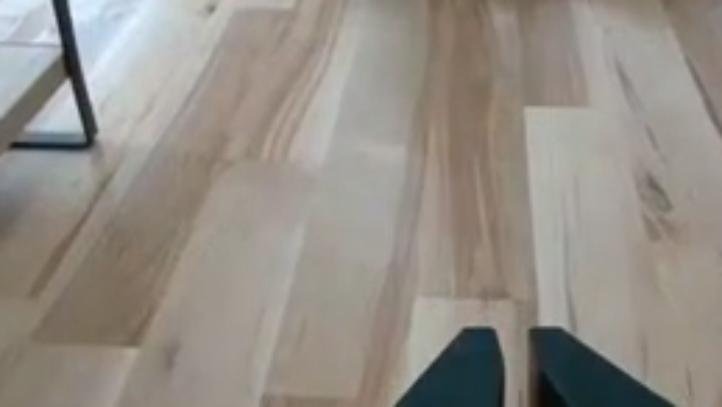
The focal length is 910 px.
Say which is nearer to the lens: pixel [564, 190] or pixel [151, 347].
Pixel [151, 347].

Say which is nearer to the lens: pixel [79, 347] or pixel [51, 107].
Pixel [79, 347].

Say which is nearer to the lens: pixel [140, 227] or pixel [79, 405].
Pixel [79, 405].

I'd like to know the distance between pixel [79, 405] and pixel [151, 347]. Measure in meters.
0.031m.

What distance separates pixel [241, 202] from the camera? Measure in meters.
0.371m.

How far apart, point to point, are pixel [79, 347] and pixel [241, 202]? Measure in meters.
0.093m.

